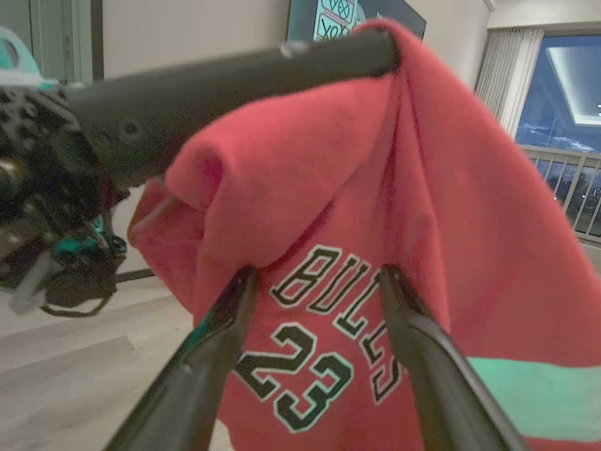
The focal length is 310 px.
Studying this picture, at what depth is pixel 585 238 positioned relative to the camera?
118.13 inches

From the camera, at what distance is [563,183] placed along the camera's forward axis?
10.443 ft

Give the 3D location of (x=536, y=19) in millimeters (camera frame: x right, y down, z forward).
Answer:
(2298, -2011, 2858)

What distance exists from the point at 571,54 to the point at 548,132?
0.81 metres

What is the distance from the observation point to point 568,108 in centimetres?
309.4

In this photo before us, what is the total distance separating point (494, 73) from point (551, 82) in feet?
2.23

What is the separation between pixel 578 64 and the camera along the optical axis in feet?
9.84

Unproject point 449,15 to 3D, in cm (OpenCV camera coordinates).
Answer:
(120.4, -169.0, 242.8)

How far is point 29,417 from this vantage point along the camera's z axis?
2.331ft

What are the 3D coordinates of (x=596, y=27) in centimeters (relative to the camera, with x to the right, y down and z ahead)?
(280.3, -188.6, 270.9)

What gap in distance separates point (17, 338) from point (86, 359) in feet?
0.81

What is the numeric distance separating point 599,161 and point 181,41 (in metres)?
3.94

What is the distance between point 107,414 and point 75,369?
206 mm

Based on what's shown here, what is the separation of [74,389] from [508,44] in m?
4.14

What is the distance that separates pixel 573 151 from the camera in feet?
10.19

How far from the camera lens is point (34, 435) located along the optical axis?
67.3 cm

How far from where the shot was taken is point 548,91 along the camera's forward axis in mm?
3180

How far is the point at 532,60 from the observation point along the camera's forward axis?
294.4cm
